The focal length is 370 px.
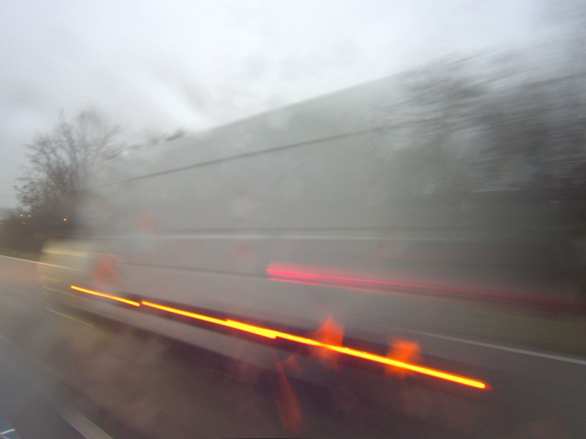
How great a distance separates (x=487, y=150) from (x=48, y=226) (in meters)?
35.8

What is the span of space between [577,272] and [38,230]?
36.6m

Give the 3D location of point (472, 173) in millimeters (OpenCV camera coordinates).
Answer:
(939, -234, 1994)

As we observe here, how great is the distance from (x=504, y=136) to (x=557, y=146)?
23cm

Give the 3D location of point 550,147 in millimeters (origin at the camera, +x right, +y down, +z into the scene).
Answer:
(1211, -330, 1816)

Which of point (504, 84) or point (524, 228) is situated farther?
point (504, 84)

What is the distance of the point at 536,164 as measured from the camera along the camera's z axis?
6.04 ft

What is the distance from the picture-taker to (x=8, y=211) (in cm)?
3530

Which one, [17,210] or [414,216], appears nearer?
[414,216]

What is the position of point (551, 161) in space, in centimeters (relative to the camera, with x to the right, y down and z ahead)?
(121, -27, 181)

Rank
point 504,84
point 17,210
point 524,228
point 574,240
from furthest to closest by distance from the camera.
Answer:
point 17,210, point 504,84, point 524,228, point 574,240

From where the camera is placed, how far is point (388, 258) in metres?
2.25

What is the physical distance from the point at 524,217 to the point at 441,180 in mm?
424

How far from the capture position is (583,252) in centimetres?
171

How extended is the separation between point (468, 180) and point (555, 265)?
1.79ft

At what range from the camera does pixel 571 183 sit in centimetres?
177

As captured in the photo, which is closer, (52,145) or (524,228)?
(524,228)

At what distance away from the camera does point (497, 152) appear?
1.95 meters

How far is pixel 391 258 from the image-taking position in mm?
2235

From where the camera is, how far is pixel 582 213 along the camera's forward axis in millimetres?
1734

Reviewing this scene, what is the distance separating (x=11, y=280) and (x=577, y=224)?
1240 centimetres

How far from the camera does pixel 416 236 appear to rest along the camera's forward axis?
84.4 inches

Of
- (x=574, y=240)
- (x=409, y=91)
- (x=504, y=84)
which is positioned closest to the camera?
(x=574, y=240)
